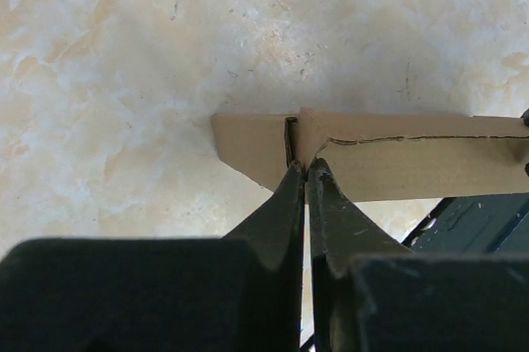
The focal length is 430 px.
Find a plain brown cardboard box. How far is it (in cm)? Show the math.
Location: (401, 157)
Edges: (426, 197), (430, 116)
Size in pixels = √((430 − 426)² + (197 − 116)²) = 81 px
Real size ≈ 3.1 cm
Depth = focal length × real size / size in pixels = 430 × 3.1 / 81 = 16.5 cm
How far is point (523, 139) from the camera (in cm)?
18.1
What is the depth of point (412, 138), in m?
0.159
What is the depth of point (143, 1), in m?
0.254
